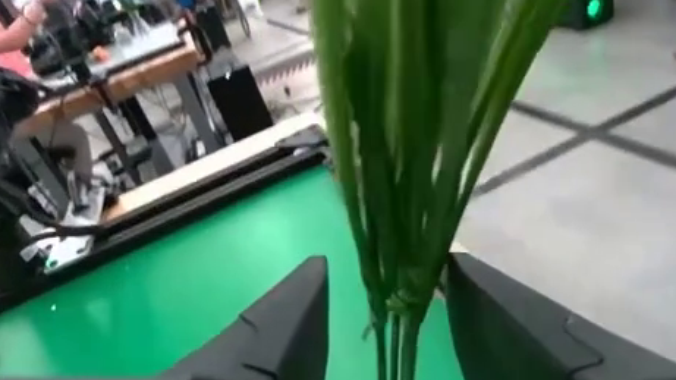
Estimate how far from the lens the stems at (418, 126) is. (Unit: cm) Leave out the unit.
8.5
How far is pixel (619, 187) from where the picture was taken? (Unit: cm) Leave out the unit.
161.2
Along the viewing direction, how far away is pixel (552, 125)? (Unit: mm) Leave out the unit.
2100
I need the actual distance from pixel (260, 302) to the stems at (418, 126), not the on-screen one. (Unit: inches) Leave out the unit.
1.6
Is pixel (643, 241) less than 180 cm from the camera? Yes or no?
yes
